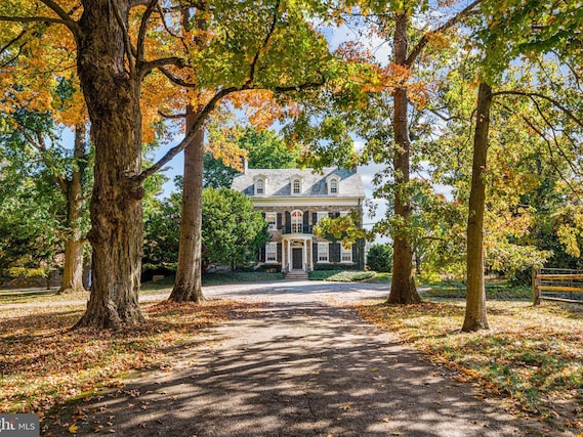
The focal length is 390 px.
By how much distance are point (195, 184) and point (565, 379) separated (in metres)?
10.2

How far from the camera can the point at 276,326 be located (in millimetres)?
7840

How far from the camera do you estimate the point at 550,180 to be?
18.8m

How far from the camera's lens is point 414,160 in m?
12.2

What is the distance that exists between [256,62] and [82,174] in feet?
48.9

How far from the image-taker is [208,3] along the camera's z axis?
6078mm

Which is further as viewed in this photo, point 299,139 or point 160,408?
point 299,139

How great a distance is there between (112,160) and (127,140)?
451 millimetres

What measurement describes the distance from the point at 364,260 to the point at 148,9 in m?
27.7

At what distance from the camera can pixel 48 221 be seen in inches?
683

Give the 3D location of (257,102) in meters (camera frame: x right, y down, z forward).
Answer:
(-1.10, -3.77, 12.80)

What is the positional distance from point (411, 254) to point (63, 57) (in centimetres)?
1140

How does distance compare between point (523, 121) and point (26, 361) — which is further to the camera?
point (523, 121)

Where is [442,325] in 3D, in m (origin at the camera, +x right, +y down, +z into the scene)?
(3.03, 2.16, 7.86)

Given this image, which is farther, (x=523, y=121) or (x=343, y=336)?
(x=523, y=121)

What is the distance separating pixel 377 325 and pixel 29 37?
9.94 m

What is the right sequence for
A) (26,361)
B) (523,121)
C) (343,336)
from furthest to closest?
(523,121), (343,336), (26,361)

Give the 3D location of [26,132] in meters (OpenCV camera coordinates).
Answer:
(-11.32, -3.67, 16.89)

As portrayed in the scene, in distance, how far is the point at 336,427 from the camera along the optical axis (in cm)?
312

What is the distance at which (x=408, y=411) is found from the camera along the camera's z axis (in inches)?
136

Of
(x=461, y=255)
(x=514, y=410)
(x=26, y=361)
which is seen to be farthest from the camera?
(x=461, y=255)

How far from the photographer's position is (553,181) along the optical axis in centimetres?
1868

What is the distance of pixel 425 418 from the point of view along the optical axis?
3.33 meters
